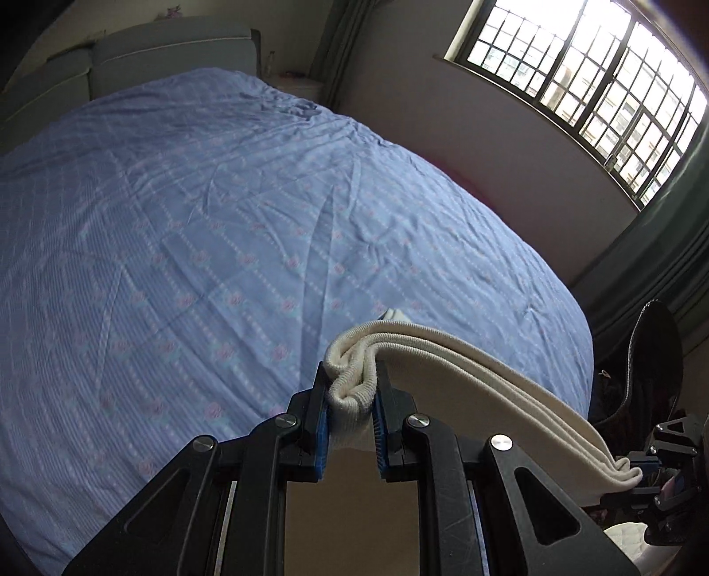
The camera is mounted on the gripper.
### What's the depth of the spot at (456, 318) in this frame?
The depth is 412 millimetres.

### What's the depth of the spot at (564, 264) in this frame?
The depth is 1221 millimetres.

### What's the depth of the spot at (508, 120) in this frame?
The depth is 1014 millimetres.

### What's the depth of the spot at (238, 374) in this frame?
The depth is 267 millimetres.

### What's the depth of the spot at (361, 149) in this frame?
The depth is 666 millimetres.

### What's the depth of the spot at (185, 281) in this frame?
The depth is 301 millimetres.

